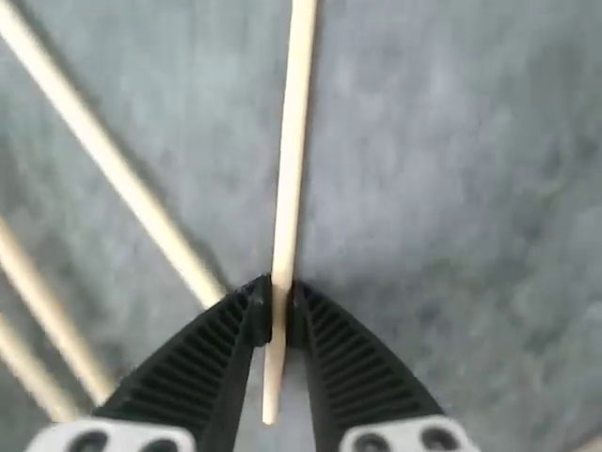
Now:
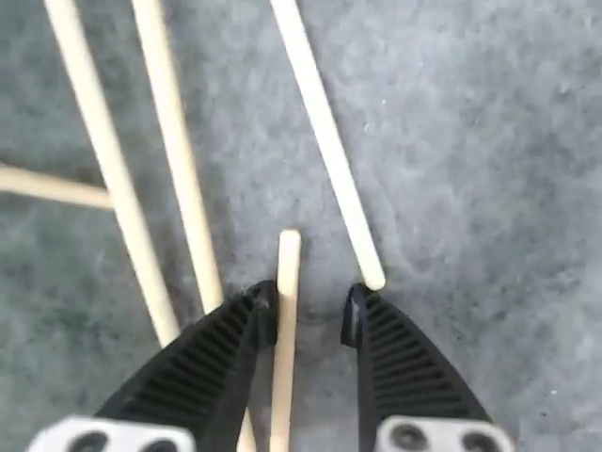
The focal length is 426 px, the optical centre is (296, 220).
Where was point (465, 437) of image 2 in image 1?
on the gripper
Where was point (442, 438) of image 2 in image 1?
on the gripper
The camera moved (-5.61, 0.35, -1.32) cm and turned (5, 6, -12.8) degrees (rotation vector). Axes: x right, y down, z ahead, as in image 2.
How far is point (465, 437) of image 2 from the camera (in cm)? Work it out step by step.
Same point in image 1: it moves with the camera, so can't triangulate
Depth ≈ 7.5 cm
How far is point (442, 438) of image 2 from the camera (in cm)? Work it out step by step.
Same point in image 1: it moves with the camera, so can't triangulate
Depth ≈ 7.4 cm
